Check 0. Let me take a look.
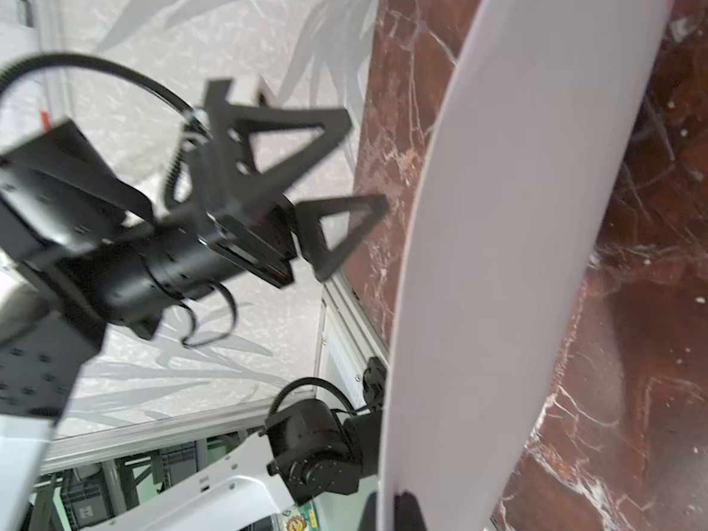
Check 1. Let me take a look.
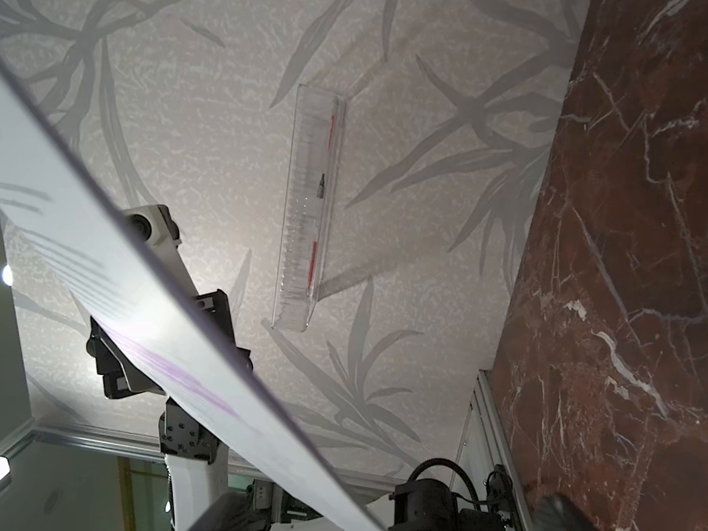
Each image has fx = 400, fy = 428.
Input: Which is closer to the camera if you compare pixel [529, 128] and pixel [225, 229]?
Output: pixel [529, 128]
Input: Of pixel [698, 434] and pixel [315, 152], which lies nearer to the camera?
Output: pixel [698, 434]
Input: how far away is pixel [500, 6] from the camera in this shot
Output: roughly 60.3cm
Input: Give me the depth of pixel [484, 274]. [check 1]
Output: roughly 72.8cm
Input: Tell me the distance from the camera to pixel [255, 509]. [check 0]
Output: roughly 39.3cm
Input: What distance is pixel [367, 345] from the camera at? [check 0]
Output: roughly 56.9cm
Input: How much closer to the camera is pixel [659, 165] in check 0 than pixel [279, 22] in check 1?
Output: 45.3cm
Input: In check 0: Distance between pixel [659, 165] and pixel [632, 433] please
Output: roughly 14.1cm
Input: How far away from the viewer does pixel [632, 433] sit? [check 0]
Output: roughly 21.7cm
